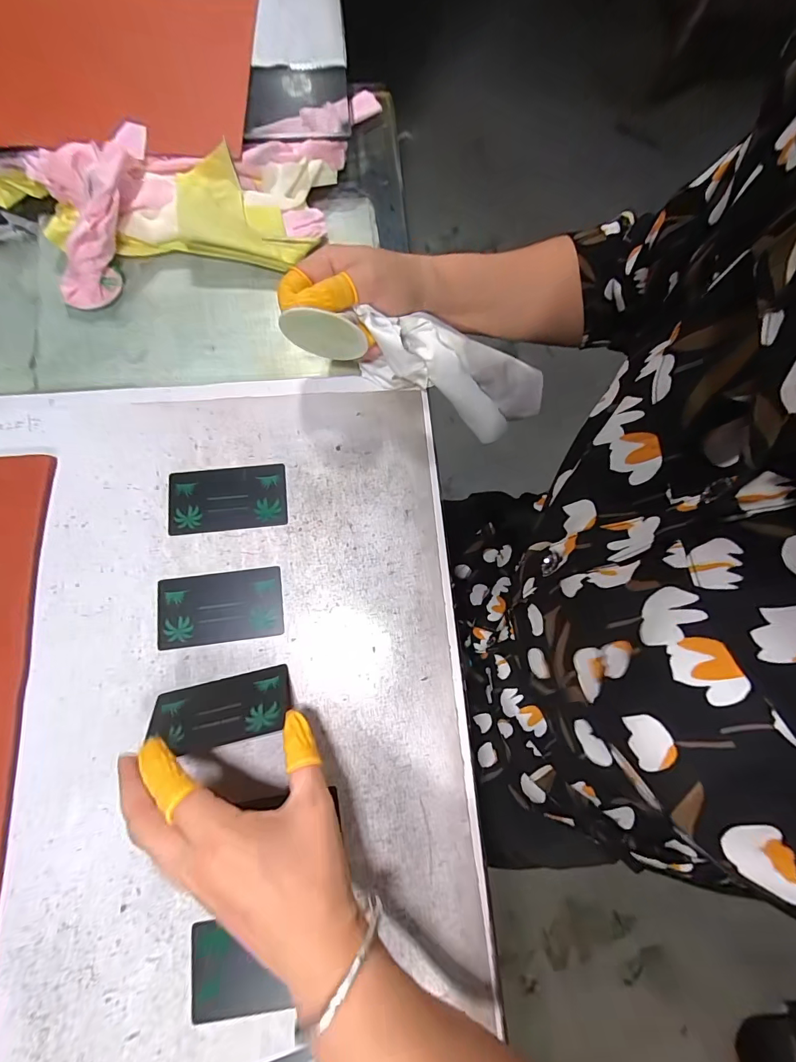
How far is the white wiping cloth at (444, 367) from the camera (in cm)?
34.9
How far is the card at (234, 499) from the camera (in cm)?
31.6
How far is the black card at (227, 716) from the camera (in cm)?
26.7
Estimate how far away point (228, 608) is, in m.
0.295
